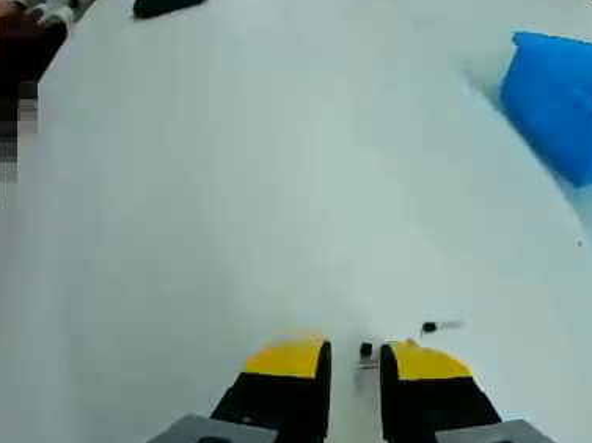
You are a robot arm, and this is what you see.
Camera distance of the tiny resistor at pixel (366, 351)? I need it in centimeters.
12.7 centimeters
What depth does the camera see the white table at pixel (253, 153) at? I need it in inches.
7.4 inches
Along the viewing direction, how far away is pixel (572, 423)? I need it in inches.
3.7 inches
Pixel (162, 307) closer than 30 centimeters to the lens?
Yes
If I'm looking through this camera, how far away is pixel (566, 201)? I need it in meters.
0.159 meters
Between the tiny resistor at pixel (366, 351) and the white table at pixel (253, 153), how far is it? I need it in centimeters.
12.3 centimeters
